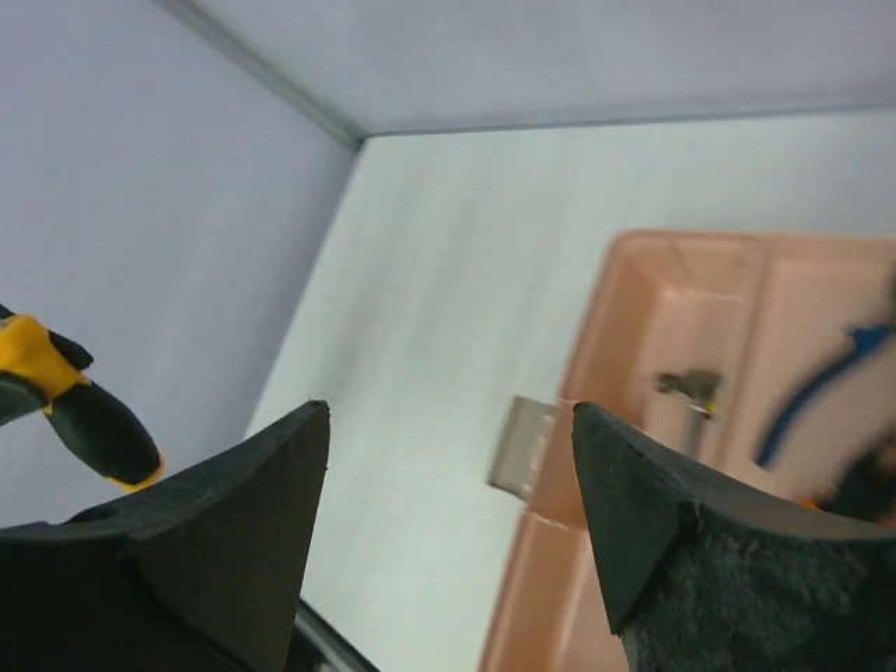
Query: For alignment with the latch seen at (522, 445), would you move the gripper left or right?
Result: Right
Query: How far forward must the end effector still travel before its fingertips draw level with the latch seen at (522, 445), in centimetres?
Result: Approx. 16.5 cm
